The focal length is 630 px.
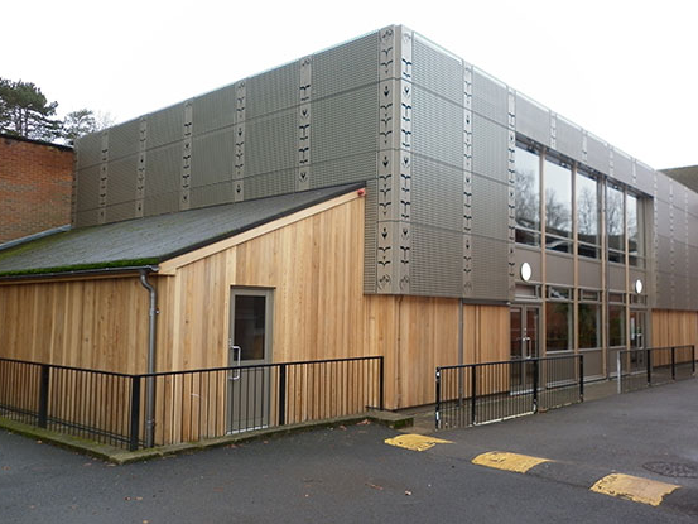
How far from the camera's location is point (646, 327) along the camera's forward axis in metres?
20.6

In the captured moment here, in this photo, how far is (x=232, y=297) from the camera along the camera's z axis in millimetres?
9103

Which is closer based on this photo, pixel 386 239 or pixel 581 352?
pixel 386 239

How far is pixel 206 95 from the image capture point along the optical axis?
14.5m

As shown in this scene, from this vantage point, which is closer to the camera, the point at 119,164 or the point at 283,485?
the point at 283,485

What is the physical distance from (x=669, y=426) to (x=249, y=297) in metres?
7.14

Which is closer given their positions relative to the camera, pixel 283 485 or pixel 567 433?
pixel 283 485

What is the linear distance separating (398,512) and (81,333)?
6.11 m

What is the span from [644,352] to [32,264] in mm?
15709

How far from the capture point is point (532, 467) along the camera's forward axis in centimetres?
719

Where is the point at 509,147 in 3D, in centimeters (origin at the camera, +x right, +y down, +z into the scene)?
(355, -255, 1392)

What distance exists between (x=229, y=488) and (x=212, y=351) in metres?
2.67

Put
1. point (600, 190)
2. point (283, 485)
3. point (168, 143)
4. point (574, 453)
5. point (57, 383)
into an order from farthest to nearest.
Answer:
1. point (600, 190)
2. point (168, 143)
3. point (57, 383)
4. point (574, 453)
5. point (283, 485)

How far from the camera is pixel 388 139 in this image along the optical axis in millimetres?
10874

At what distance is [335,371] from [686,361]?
1391 cm

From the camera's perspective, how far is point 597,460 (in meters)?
7.83

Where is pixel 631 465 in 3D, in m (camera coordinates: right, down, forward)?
(3.41, 2.45, 7.57)

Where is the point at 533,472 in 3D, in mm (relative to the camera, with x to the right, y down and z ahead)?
(2060, 2356, 7017)

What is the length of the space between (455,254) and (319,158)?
3172mm

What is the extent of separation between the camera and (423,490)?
20.8 feet

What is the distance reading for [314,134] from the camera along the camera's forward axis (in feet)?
39.6

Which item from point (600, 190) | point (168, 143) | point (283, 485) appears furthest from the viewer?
point (600, 190)

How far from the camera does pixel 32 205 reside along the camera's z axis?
58.5 feet
